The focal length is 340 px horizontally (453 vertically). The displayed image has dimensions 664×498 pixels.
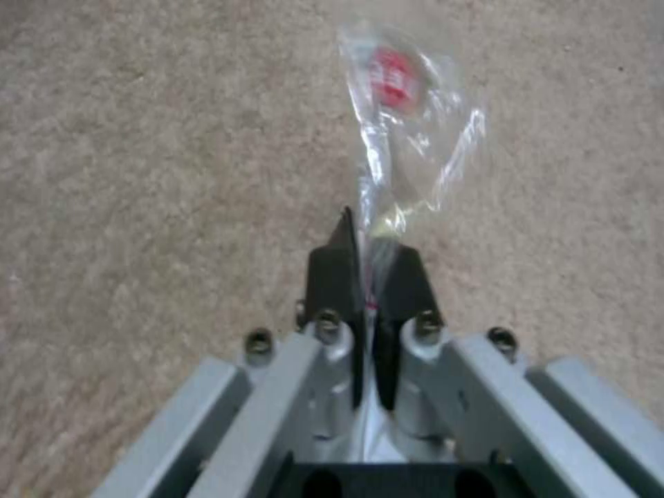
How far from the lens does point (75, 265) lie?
4.88 inches

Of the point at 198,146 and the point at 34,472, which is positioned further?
the point at 198,146

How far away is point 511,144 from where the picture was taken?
15.5cm

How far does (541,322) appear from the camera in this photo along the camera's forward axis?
124mm

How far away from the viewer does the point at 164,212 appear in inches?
5.28

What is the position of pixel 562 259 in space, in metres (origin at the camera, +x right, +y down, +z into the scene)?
(0.092, 0.003, 0.135)

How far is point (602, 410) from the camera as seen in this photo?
62 millimetres

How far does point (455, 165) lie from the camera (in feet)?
0.48

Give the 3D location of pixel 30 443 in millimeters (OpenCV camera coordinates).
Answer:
(-95, 45, 103)

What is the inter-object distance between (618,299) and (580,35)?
4.86 inches

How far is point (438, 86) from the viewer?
158 mm

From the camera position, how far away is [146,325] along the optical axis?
0.386 ft

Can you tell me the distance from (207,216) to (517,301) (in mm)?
123

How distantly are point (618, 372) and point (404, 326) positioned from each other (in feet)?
0.29

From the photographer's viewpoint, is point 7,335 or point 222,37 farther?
point 222,37

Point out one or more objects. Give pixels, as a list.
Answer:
- clear plastic packet (404, 124)

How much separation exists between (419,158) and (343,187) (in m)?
0.03

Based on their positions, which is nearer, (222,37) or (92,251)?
(92,251)
